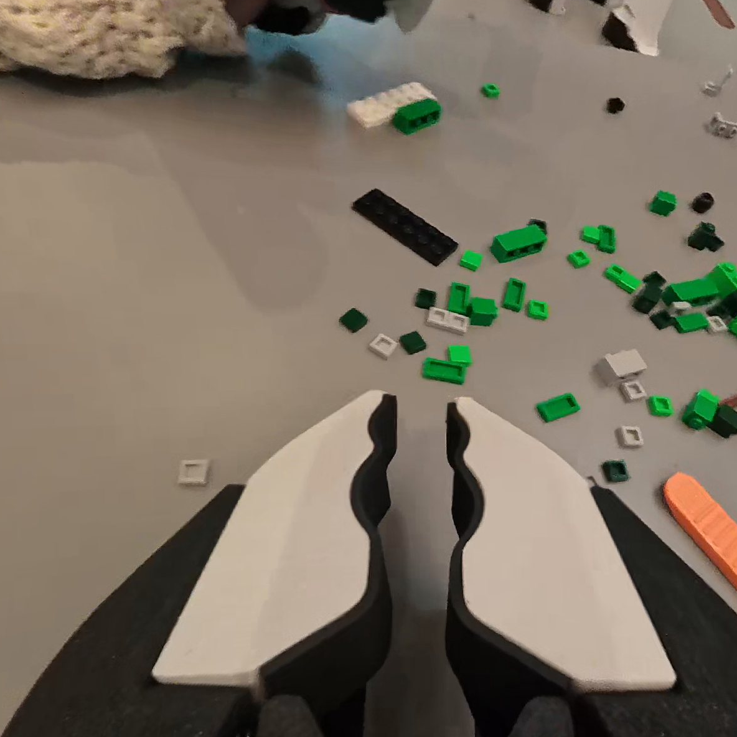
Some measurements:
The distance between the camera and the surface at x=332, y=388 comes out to 18.4 cm.
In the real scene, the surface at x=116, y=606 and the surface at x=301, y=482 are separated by 3.5 cm, point to point.
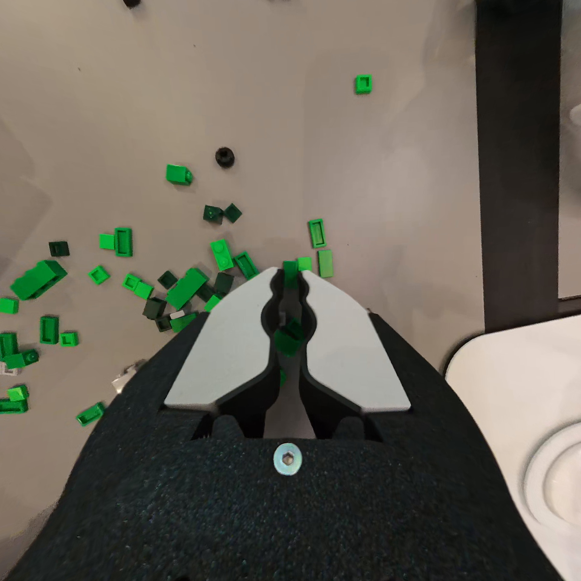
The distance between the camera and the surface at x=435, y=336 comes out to 15.5 cm.
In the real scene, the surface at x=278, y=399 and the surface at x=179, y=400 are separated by 10.4 cm, point to point.
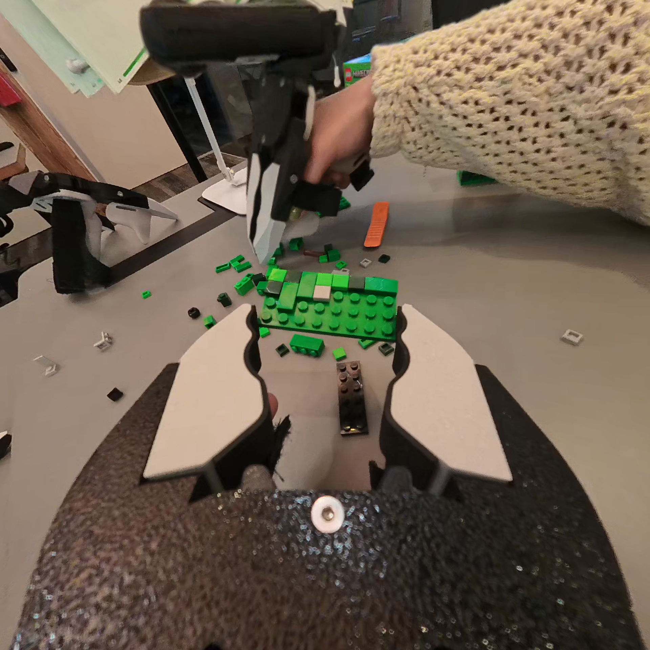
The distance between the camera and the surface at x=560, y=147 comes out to 18.4 cm.
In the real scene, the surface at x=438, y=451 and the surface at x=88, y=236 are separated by 43.1 cm, point to point.
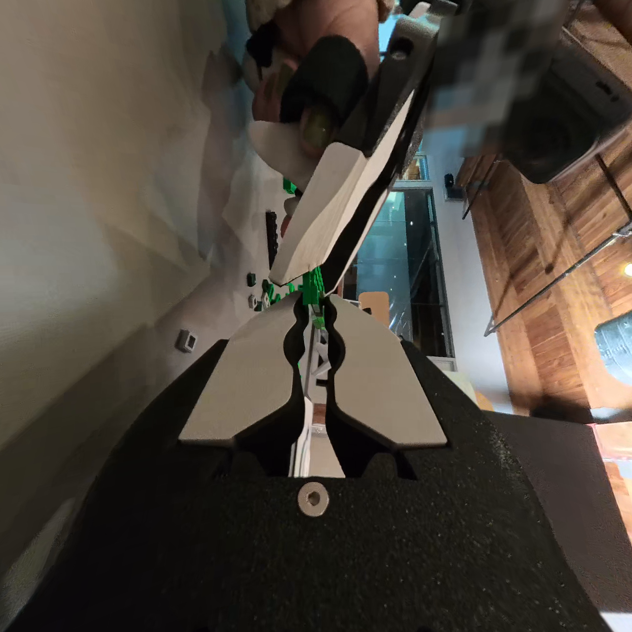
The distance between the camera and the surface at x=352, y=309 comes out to 11.2 cm.
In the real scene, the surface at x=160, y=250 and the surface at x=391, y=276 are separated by 503.1 cm, point to point.
